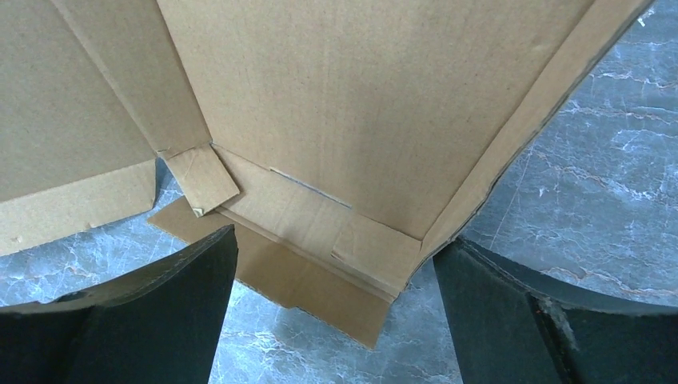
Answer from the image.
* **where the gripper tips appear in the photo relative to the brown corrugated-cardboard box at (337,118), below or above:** Below.
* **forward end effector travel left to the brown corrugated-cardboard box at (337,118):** 1.5 cm.
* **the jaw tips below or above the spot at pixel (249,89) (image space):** Below.
